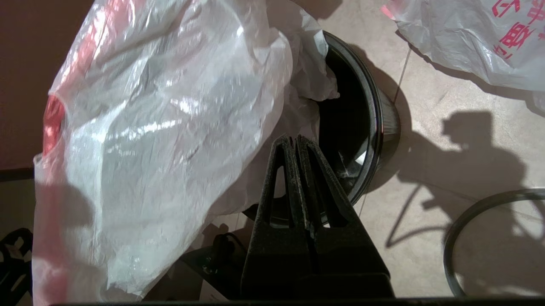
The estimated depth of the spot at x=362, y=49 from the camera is 53.5 cm.
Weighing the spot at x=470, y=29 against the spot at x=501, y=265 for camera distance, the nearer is the spot at x=470, y=29.
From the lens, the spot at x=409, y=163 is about 49.8 cm away.
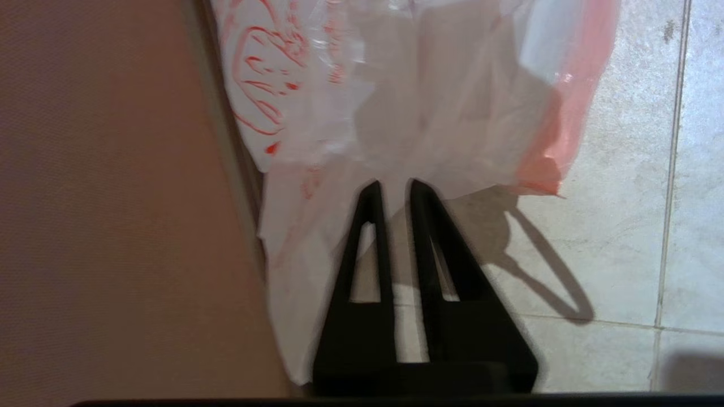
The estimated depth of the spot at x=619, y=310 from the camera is 28.1 cm.
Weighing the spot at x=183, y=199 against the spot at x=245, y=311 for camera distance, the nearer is the spot at x=183, y=199.
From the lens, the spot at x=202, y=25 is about 29.0 cm away.
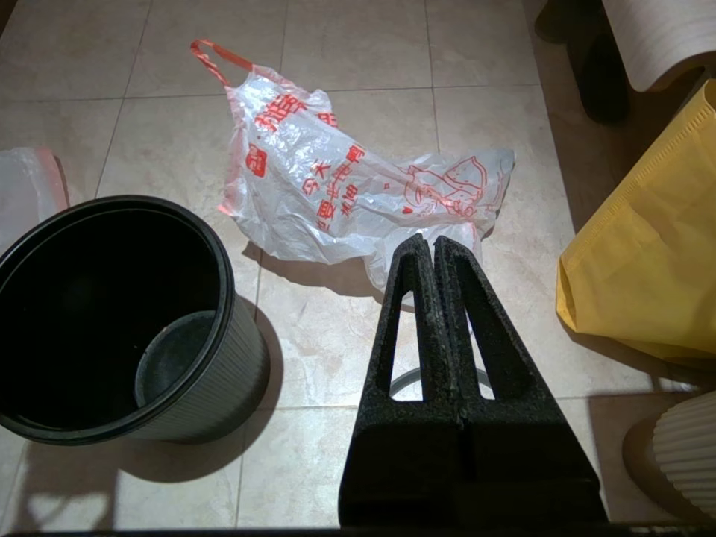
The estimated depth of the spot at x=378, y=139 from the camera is 85.8 cm.
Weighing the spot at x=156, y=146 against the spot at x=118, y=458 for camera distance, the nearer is the spot at x=118, y=458.
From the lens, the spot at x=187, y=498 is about 64.4 cm away.
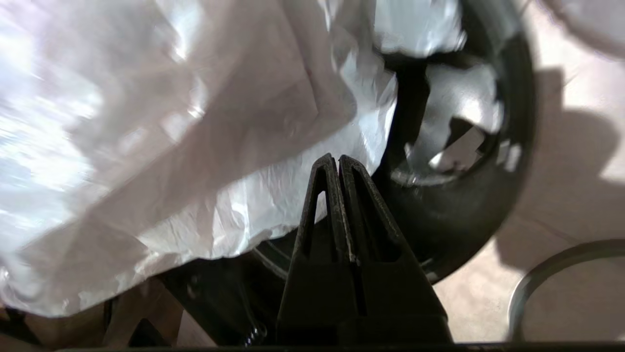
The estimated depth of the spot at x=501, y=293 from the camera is 40.5 cm.
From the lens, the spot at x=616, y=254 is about 32.8 cm away.
